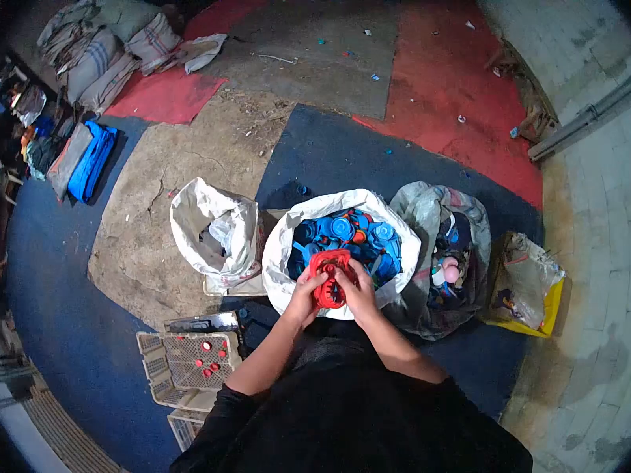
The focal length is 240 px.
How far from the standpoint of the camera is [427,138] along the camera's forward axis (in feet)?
5.467

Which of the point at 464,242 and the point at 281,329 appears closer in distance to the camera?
the point at 281,329

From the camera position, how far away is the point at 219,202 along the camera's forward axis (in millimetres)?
732

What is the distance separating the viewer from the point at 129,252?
1.396 m

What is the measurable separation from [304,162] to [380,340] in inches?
51.86

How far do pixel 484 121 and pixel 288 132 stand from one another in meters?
1.925

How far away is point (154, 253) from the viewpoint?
4.659 feet

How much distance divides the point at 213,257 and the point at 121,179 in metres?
1.453

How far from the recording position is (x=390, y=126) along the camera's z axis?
1671mm

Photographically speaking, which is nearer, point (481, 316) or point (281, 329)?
point (281, 329)

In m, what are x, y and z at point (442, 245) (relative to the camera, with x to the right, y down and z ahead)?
(0.472, 0.033, 0.818)

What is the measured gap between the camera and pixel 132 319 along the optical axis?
1.394 meters

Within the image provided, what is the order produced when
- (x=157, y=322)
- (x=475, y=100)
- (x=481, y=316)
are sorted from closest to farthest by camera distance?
(x=481, y=316) < (x=157, y=322) < (x=475, y=100)

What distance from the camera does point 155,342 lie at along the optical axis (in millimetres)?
872

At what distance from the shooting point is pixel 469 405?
1108mm

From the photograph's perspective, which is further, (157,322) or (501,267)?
(157,322)

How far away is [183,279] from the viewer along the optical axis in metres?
1.380

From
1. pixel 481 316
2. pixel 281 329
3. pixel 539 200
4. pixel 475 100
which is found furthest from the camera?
pixel 475 100

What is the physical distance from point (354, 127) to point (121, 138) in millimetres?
2081

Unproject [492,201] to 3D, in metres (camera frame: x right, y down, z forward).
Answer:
(1.417, -0.286, 1.543)

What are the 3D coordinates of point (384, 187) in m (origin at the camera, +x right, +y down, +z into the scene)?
(0.455, -0.326, 1.544)

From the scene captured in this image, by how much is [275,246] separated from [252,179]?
1.058 meters

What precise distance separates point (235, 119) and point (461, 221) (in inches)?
65.75
